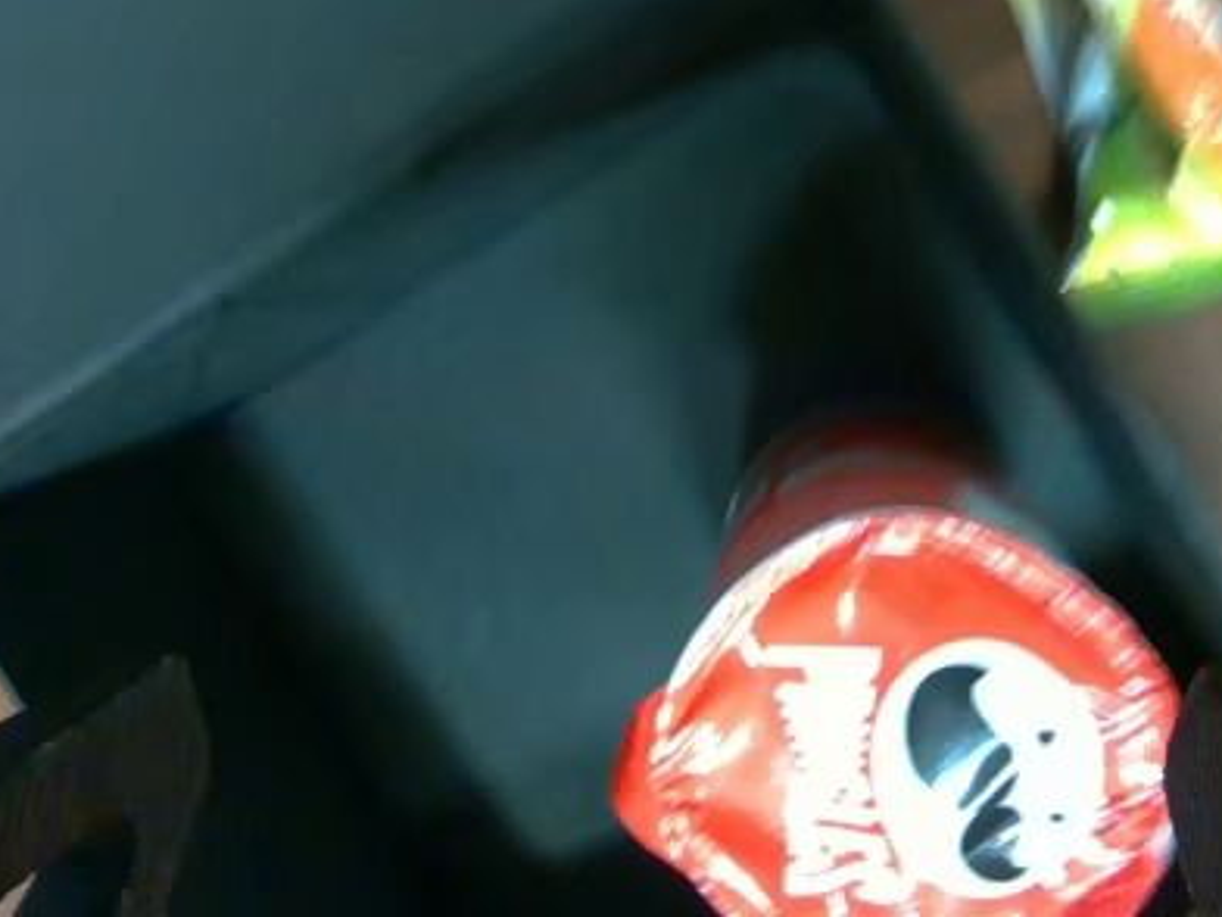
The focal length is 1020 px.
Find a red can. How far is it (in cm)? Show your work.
Location: (896, 747)
Edges: (674, 670), (1164, 670)
Size in pixels = 1164 - 674 = 490 px
Real size ≈ 6.5 cm
Depth = focal length × real size / size in pixels = 1020 × 6.5 / 490 = 13.5 cm
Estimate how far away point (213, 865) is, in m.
0.201
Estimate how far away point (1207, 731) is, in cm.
8.9
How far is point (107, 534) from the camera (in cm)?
22.1
